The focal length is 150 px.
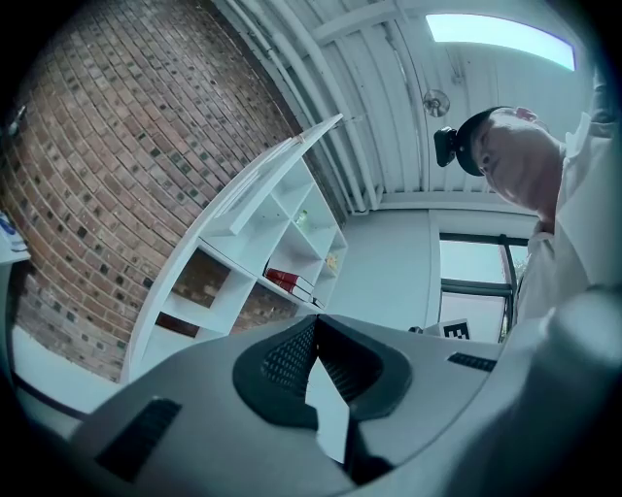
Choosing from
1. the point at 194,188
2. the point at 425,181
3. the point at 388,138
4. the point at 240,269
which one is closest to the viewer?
the point at 240,269

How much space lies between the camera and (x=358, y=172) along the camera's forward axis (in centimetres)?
141.5

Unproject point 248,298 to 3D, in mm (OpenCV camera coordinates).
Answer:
(-395, 340, 861)

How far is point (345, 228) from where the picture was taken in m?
1.848

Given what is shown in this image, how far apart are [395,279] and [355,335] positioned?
1370 millimetres

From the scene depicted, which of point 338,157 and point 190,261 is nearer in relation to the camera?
point 190,261

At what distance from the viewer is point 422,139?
103.1cm

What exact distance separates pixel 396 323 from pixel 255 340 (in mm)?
1288

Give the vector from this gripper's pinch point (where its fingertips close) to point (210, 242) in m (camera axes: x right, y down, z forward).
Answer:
(-0.332, -0.062, 0.313)

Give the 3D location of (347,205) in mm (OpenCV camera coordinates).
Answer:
(480, -521, 1864)

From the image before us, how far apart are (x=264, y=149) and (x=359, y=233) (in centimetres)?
131.4

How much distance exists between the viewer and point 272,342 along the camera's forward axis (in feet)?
0.228

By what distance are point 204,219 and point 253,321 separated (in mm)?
757

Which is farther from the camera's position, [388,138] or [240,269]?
[388,138]

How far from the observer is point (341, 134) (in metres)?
1.102

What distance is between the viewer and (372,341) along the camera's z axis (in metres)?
0.066

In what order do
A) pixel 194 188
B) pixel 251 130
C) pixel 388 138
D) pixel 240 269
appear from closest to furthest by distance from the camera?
1. pixel 240 269
2. pixel 194 188
3. pixel 251 130
4. pixel 388 138

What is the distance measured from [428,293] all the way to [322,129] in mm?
1346

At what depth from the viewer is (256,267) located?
1.969 feet

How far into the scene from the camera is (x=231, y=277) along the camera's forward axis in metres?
0.656

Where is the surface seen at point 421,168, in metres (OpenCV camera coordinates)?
(1.216, -0.846, 1.291)

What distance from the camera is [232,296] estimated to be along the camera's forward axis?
570 mm

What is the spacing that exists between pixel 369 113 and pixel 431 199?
3.687 feet

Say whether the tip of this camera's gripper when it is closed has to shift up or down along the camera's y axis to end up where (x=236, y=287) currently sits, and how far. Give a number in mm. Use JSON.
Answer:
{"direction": "down", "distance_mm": 135}

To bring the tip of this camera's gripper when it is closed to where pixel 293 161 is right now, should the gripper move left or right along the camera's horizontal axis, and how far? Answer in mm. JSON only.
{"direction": "left", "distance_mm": 47}

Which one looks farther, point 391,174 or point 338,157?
point 391,174

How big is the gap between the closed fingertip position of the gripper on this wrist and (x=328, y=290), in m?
1.067
